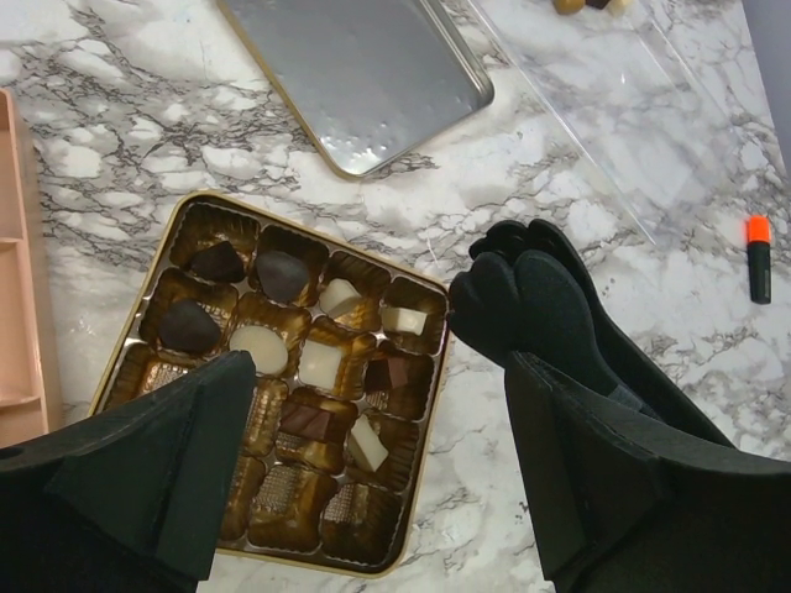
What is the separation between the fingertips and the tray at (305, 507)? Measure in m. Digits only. 0.19
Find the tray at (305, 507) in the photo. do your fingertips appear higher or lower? higher
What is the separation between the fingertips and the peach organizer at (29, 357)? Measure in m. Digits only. 0.20
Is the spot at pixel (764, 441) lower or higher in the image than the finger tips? lower
